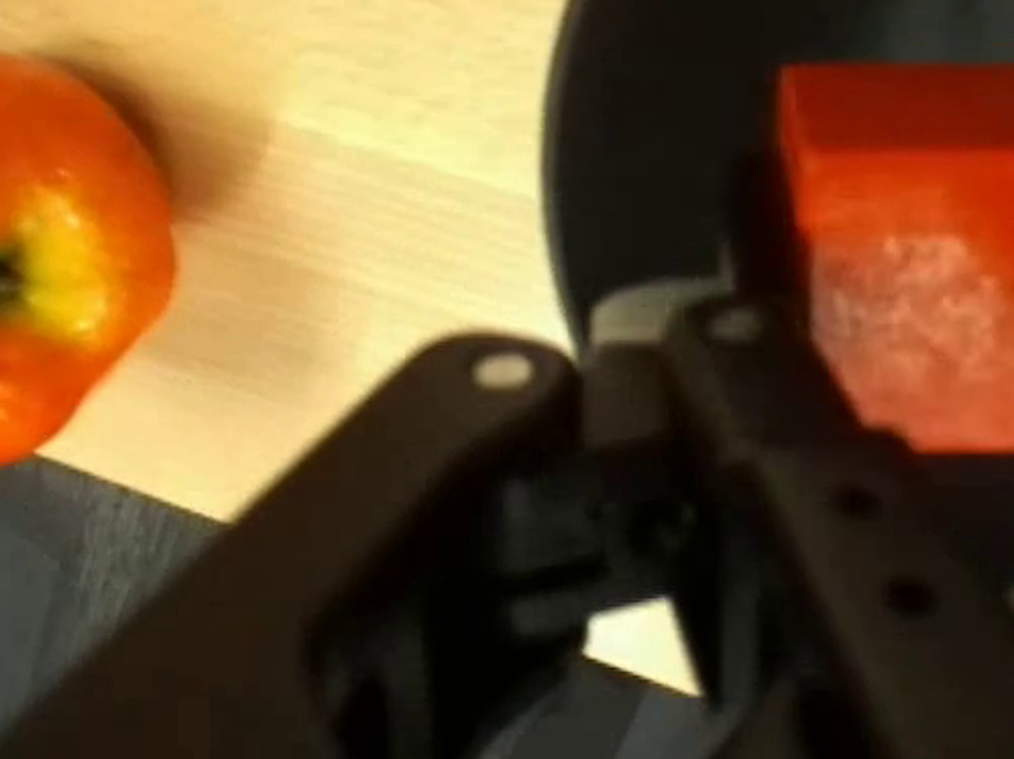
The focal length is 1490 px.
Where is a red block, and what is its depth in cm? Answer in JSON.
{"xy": [966, 165], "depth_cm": 14.7}
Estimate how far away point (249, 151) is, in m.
0.289
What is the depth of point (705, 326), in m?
0.125
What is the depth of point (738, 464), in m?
0.099
